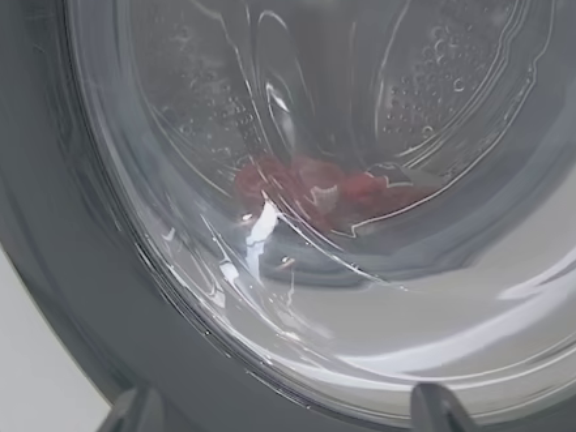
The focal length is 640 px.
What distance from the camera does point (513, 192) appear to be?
0.412 m

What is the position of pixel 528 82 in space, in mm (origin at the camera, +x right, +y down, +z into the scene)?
(148, -81, 409)

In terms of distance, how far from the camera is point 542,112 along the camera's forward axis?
1.316 ft

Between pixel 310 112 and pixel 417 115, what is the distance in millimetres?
71

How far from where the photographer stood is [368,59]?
419 millimetres

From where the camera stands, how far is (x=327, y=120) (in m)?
0.439

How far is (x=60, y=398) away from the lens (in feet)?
1.460

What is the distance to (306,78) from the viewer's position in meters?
0.424

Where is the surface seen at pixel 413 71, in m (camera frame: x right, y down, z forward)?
(0.080, -0.090, 0.421)

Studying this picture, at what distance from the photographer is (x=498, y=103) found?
16.56 inches

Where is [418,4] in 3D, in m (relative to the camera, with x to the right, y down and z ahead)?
(0.078, -0.125, 0.401)

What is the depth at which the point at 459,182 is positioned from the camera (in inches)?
17.28

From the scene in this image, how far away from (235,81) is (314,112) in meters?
0.058

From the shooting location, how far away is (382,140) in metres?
0.444
